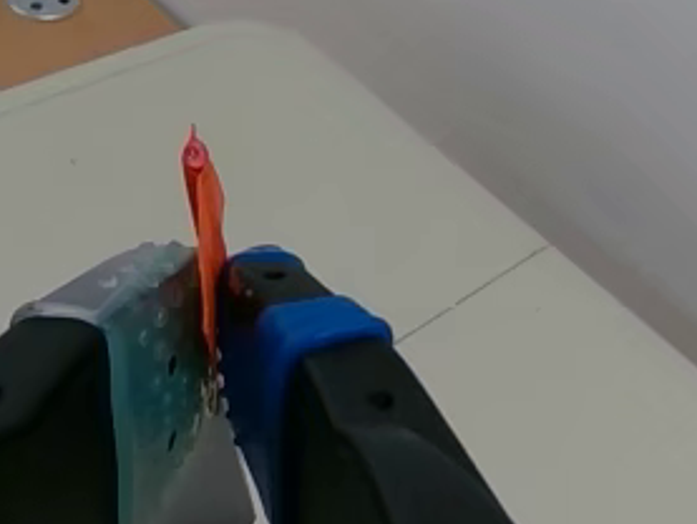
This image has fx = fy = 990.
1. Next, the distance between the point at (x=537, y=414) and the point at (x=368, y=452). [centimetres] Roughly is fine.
44
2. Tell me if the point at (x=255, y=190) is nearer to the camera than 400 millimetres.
Nope
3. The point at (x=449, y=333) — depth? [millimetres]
533
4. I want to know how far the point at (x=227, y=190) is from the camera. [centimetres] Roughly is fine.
57
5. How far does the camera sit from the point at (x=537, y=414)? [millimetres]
510
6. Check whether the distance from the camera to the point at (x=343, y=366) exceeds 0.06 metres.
Yep
